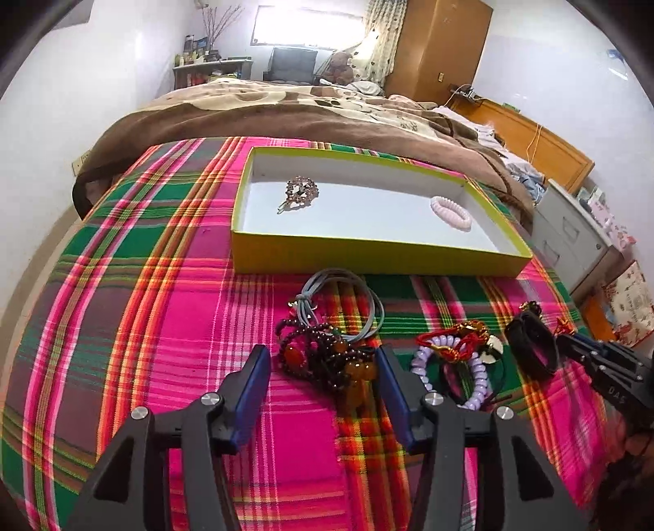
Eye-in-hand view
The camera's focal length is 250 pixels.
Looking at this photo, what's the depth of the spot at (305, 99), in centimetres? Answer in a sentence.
The range from the camera to the spot at (305, 99) is 82.3 centimetres.
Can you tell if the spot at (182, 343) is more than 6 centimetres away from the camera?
Yes.
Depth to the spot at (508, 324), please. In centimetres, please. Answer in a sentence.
From where the picture was taken, the spot at (508, 324) is about 17.2 centimetres away.
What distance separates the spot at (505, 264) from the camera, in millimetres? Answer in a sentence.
In camera coordinates, the spot at (505, 264) has a depth of 191 millimetres.
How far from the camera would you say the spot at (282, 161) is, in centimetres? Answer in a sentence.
The estimated depth of the spot at (282, 161) from the camera is 24.0 centimetres.
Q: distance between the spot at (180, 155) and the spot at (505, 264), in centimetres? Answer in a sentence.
The distance of the spot at (180, 155) from the spot at (505, 264) is about 40.0 centimetres.
